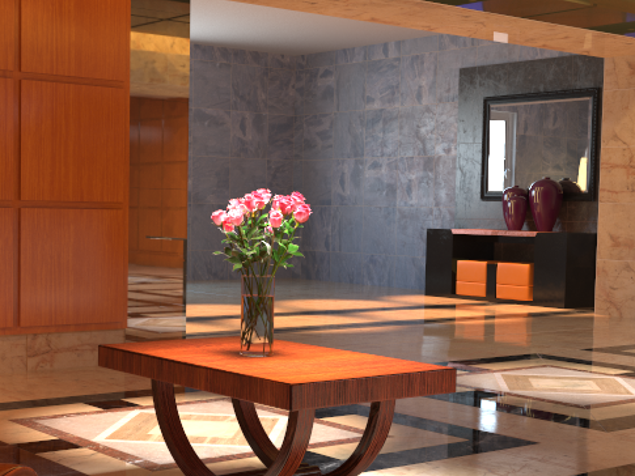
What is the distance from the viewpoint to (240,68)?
17.6m

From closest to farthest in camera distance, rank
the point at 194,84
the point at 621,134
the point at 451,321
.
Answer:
the point at 451,321
the point at 621,134
the point at 194,84

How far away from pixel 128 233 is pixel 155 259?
277 millimetres

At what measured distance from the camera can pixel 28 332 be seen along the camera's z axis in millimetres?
7285

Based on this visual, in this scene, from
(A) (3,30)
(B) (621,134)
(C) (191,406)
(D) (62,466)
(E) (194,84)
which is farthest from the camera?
(E) (194,84)

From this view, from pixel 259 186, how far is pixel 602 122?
6.56 meters

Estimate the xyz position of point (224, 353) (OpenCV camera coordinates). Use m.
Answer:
(-0.34, 0.42, 4.17)

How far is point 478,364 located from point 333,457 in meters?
3.43

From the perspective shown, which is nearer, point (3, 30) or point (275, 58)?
point (3, 30)

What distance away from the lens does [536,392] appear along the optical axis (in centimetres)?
695

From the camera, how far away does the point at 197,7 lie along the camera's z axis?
550 inches

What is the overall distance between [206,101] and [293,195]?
13.3 metres

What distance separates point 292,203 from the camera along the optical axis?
4.14 m

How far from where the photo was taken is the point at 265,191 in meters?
4.14

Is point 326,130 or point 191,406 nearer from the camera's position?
point 191,406

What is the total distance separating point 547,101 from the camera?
14.5m

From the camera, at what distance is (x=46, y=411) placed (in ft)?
19.3

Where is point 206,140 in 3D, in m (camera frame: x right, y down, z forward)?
(-1.65, -1.44, 17.19)

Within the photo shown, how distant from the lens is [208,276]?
1729 cm

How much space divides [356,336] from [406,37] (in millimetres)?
7378

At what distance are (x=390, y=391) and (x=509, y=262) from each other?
10.9m

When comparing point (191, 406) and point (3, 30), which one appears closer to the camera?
point (191, 406)

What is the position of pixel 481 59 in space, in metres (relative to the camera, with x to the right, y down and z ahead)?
(2.11, -2.31, 15.36)
